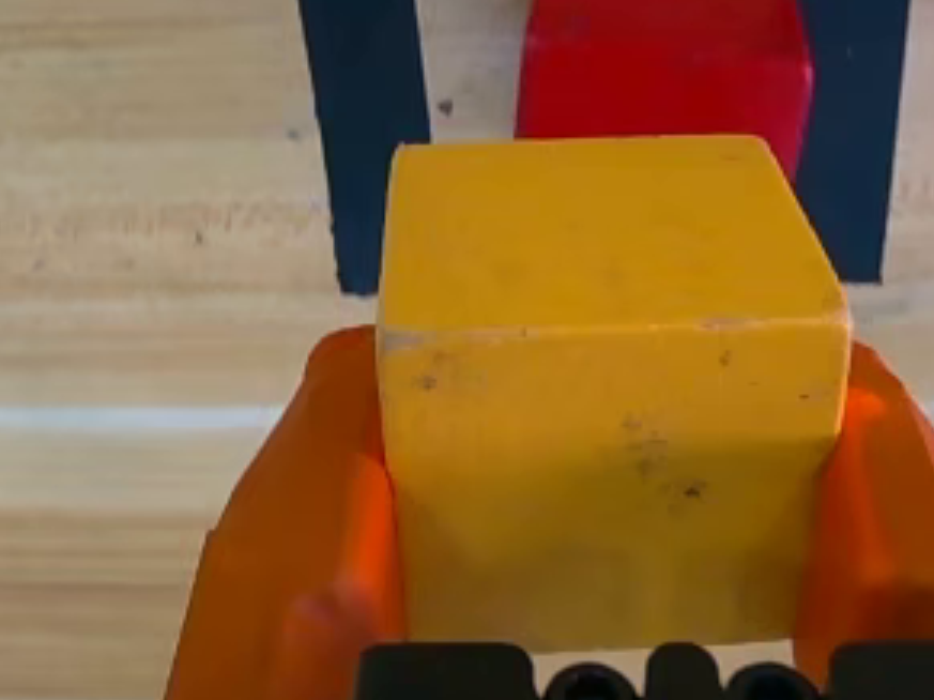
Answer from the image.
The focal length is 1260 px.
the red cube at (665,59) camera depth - 17.1 centimetres
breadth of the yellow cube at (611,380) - 4.5 centimetres
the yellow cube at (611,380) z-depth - 11.9 centimetres
